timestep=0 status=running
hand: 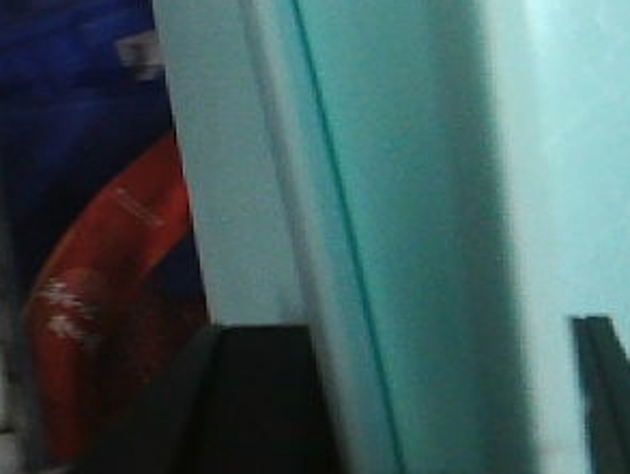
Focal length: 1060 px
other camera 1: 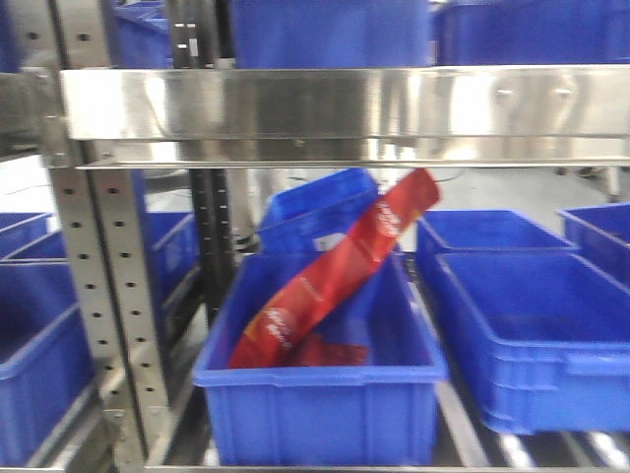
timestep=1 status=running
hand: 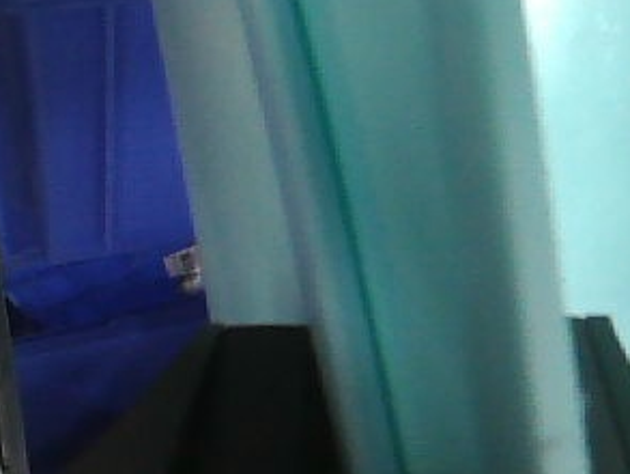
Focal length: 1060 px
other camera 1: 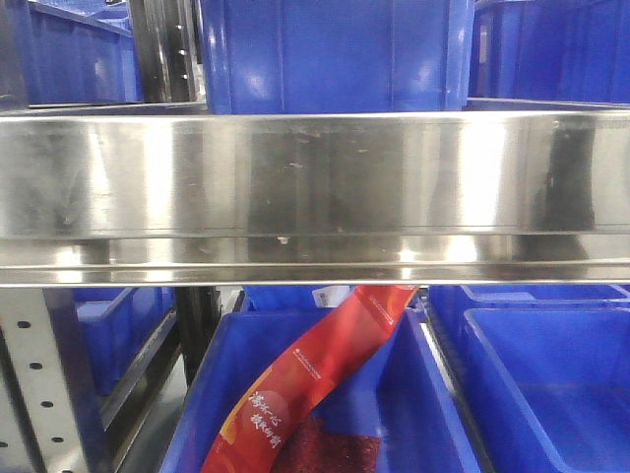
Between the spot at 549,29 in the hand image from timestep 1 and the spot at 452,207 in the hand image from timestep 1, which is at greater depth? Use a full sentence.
Of the spot at 549,29 in the hand image from timestep 1 and the spot at 452,207 in the hand image from timestep 1, the more remote from the camera is the spot at 549,29 in the hand image from timestep 1.

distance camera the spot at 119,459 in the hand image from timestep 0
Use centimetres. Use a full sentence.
The range from the camera to the spot at 119,459 in the hand image from timestep 0 is 8.6 cm.

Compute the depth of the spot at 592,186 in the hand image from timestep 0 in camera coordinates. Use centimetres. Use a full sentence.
The distance from the camera to the spot at 592,186 in the hand image from timestep 0 is 20.0 cm.

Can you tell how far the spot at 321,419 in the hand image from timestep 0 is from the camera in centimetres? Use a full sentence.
Looking through the camera, the spot at 321,419 in the hand image from timestep 0 is about 9.4 cm away.

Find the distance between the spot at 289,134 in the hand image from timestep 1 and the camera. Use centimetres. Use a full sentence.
The camera sees the spot at 289,134 in the hand image from timestep 1 at a depth of 9.6 cm.

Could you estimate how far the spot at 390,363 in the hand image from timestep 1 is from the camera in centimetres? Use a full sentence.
Seen from the camera, the spot at 390,363 in the hand image from timestep 1 lies at a depth of 9.0 cm.

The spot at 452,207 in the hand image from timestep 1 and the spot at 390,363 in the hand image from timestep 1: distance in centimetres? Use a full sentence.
The spot at 390,363 in the hand image from timestep 1 lies at a distance from the spot at 452,207 in the hand image from timestep 1 of about 1.7 cm.

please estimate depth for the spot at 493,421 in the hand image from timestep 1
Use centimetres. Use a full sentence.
The camera sees the spot at 493,421 in the hand image from timestep 1 at a depth of 8.4 cm.

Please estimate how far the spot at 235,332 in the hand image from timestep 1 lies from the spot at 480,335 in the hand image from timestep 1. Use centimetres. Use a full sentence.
The straight-line distance between the spot at 235,332 in the hand image from timestep 1 and the spot at 480,335 in the hand image from timestep 1 is 3.4 cm.

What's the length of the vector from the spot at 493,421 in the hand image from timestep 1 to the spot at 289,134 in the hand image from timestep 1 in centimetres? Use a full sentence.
The 3D distance between the spot at 493,421 in the hand image from timestep 1 and the spot at 289,134 in the hand image from timestep 1 comes to 3.1 cm.

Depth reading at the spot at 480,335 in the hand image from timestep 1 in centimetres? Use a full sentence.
The depth at the spot at 480,335 in the hand image from timestep 1 is 8.1 cm.

